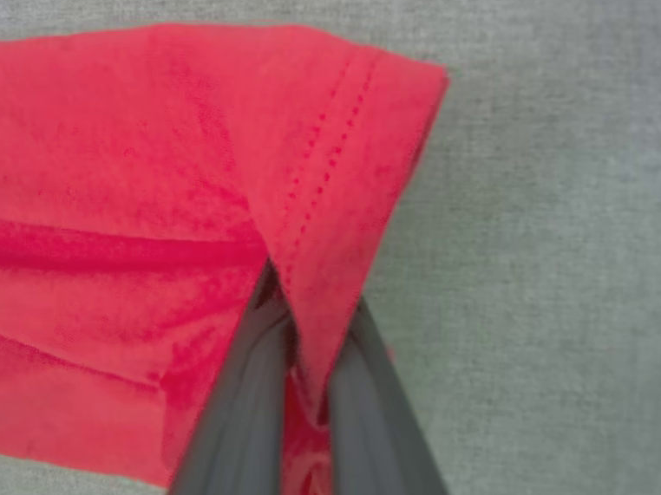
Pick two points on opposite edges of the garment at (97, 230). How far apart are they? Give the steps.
Actual size ≈ 14.6 cm
Opposite edges: (97, 33), (97, 470)
Apparent size = 470 - 33 = 437 px
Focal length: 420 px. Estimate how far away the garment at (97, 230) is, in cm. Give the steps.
Depth = focal length · actual size / apparent size = 420 · 14.6 / 437 = 14.0 cm
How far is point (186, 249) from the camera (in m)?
0.132
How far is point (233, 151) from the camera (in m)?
0.116
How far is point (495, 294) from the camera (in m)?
0.121
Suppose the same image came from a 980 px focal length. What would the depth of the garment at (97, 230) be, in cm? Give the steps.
Depth = focal length · actual size / apparent size = 980 · 14.6 / 437 = 32.7 cm
